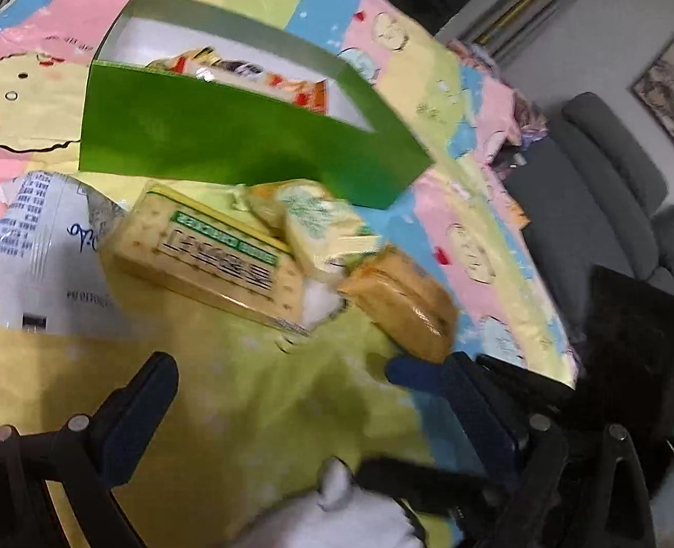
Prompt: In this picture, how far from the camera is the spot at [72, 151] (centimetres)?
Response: About 13.0 cm from the camera.

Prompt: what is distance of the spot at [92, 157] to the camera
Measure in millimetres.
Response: Maybe 127 mm.

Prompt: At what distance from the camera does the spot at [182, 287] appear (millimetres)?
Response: I'd say 135 mm.

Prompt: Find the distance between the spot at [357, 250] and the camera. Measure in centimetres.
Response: It's about 20.2 cm away.

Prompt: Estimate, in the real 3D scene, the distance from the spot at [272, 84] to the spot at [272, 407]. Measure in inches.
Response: My estimate is 7.8 in.

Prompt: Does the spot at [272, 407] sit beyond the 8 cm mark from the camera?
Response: Yes

